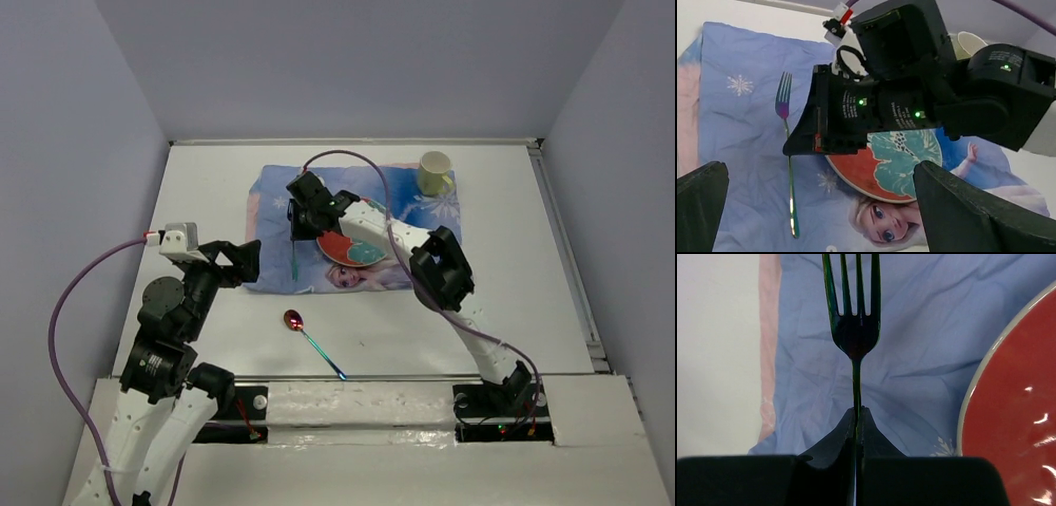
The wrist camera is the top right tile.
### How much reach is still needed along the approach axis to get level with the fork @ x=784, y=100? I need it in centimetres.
27.9

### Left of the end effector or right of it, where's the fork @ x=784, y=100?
left

